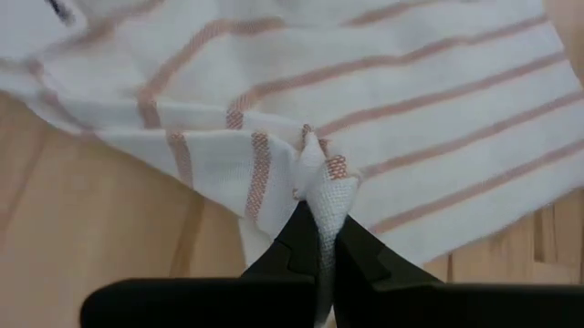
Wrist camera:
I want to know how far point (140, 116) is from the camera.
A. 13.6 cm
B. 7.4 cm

A.

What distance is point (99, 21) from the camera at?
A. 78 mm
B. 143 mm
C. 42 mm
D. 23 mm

B.

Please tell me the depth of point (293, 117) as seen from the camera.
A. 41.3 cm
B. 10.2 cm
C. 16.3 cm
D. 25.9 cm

C.

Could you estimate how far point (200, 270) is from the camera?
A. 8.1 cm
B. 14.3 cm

B.

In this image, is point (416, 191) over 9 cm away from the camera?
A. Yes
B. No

A.

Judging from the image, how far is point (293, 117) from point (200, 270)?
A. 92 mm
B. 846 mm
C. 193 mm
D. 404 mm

A.

